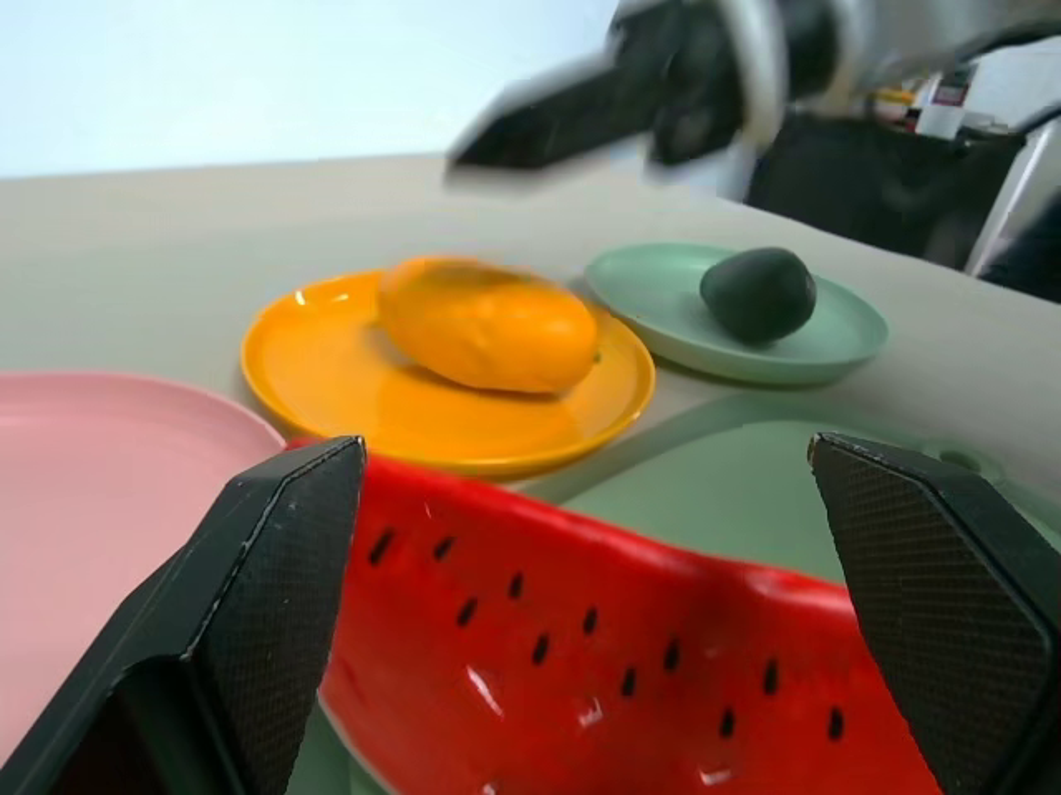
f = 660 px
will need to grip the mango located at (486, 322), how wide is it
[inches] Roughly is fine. Just about 2 inches.
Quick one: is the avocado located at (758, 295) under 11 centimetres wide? Yes
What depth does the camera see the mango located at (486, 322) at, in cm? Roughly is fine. Approximately 28 centimetres.
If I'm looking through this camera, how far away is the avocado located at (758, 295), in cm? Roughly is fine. 37 centimetres, roughly.
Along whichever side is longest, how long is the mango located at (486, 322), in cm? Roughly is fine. Estimated 10 centimetres.
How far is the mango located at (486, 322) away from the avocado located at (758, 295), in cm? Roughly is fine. Approximately 17 centimetres.
